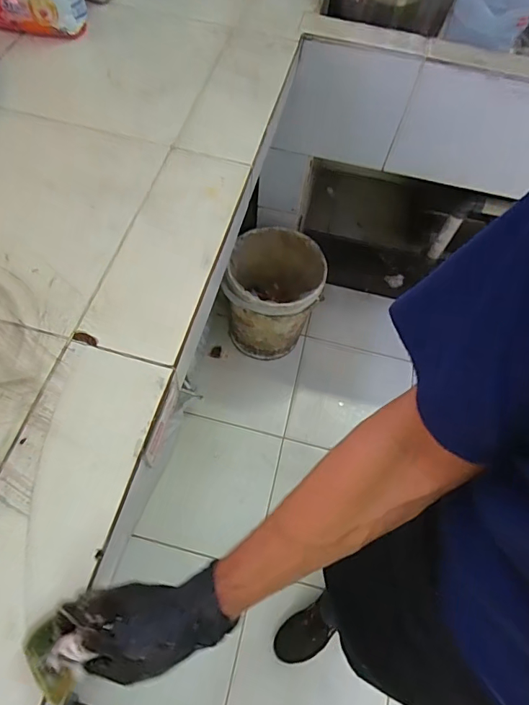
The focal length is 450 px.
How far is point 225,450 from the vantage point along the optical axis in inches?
58.35

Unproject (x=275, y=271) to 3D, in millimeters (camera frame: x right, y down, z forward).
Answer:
(33, -279, 1569)

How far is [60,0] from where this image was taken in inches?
34.33

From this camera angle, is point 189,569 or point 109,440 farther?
point 189,569

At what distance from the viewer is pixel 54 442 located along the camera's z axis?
524mm

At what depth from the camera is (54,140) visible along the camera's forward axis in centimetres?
72.7

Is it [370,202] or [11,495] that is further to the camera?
[370,202]

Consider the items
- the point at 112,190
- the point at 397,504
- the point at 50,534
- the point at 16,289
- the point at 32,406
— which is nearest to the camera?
the point at 397,504

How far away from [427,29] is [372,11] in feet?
0.587

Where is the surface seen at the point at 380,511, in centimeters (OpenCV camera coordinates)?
(8.9, 12.4, 35.5)

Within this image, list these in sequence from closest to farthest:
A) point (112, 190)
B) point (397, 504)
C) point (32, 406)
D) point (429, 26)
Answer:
1. point (397, 504)
2. point (32, 406)
3. point (112, 190)
4. point (429, 26)

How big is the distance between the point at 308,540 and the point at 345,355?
4.682 feet

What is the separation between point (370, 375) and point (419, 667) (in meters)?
1.247

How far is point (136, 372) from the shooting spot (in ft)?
1.859

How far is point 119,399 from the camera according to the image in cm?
55.5

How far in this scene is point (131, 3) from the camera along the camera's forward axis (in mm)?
944

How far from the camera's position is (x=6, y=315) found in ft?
1.932

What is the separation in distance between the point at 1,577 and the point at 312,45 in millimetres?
1104

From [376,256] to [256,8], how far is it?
117.2cm

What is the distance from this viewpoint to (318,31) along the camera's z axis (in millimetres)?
1072

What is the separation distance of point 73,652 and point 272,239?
4.233ft

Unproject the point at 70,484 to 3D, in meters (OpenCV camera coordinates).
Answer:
(-0.228, 0.155, 0.515)

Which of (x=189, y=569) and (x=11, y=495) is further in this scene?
(x=189, y=569)
